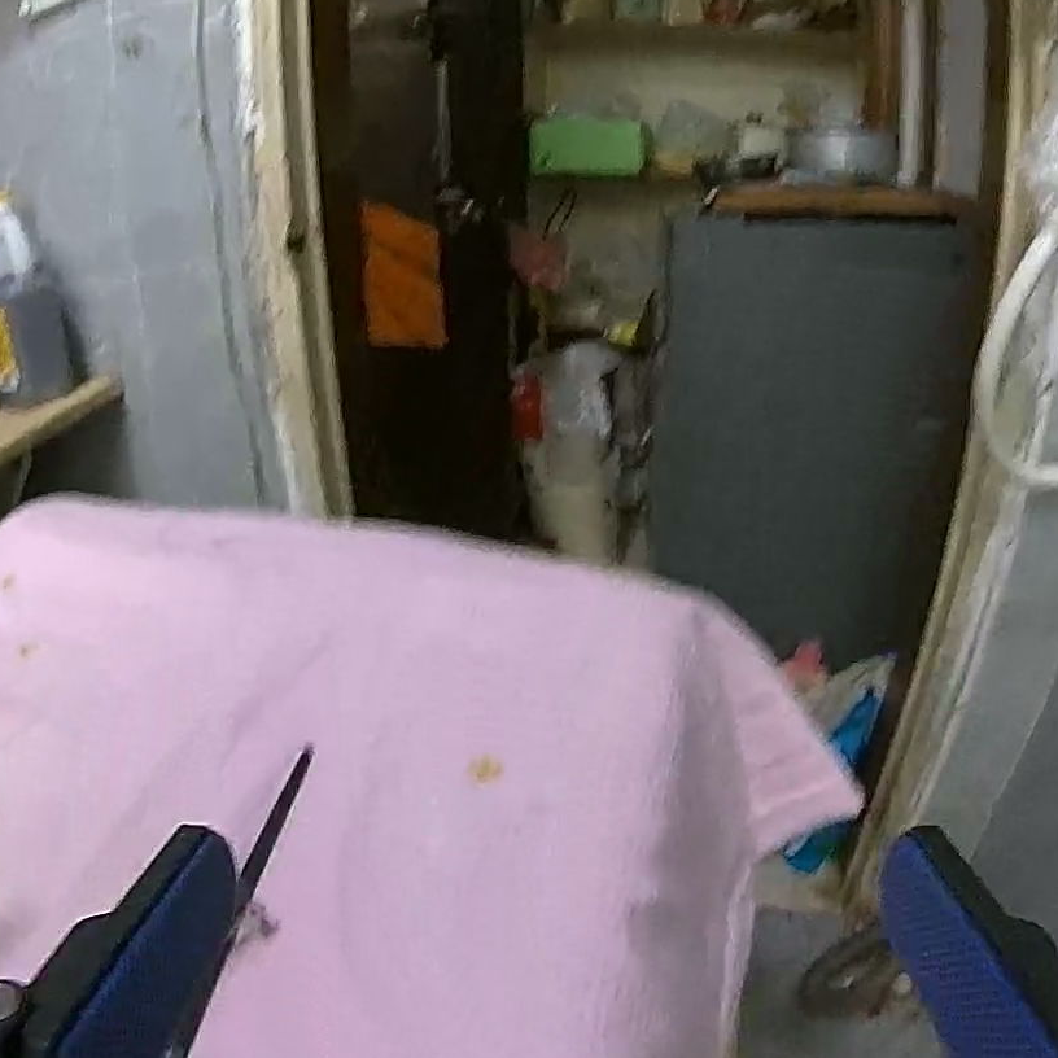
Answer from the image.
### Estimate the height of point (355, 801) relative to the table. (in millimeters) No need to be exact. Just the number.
0

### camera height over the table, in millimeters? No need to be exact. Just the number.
218

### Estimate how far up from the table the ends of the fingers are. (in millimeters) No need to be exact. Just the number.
115

